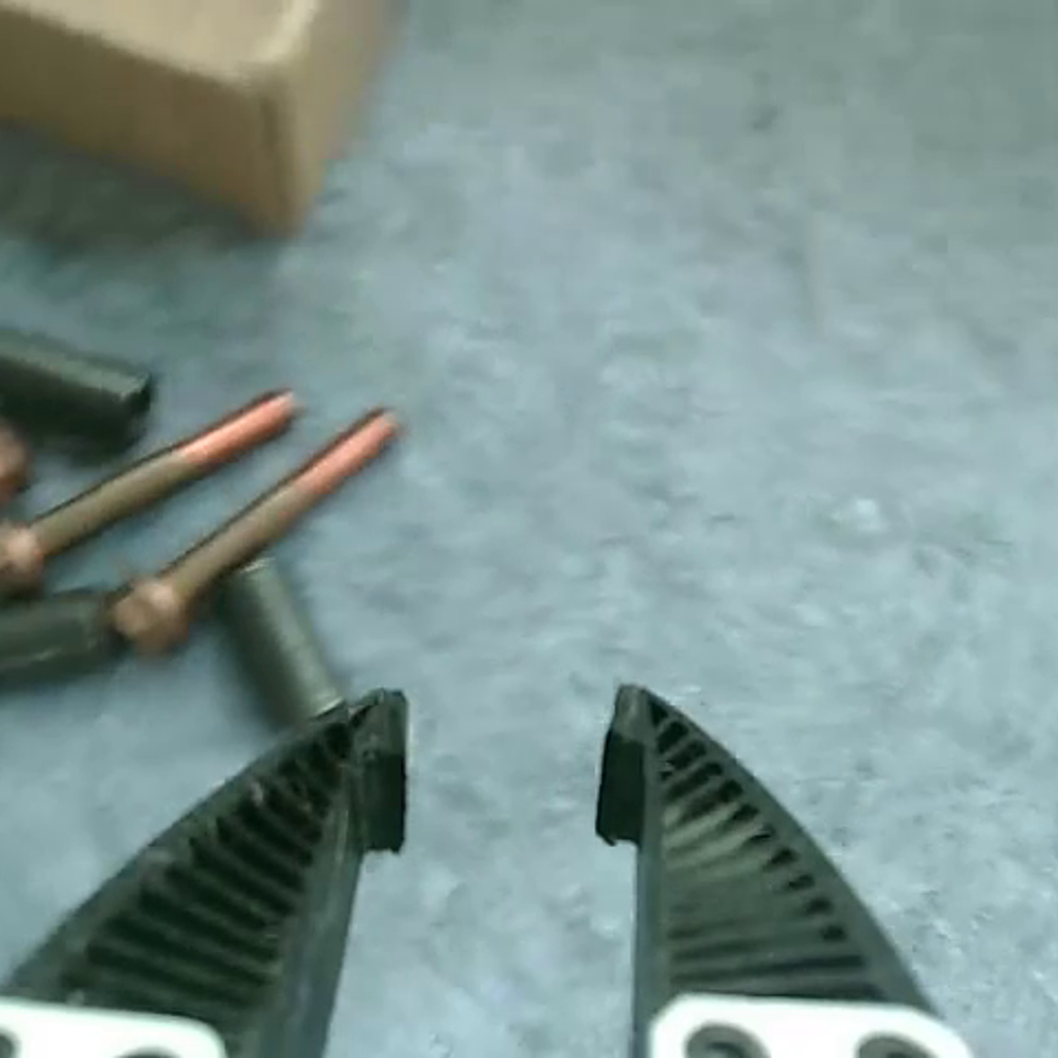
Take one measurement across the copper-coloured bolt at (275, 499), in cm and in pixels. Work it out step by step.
Real size ≈ 6.8 cm
Endpoints: (128, 640), (358, 421)
Size in the image = sqrt((358 - 128)^2 + (640 - 421)^2) = 318 px
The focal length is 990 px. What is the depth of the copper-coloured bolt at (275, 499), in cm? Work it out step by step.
Depth = focal length * real size / size in the image = 990 * 6.8 / 318 = 21.2 cm
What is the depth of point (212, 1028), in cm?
7.6
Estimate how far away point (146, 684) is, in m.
0.21
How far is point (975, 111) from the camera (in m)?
0.27
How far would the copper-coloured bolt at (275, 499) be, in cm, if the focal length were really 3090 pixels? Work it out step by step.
Depth = focal length * real size / size in the image = 3090 * 6.8 / 318 = 66.1 cm
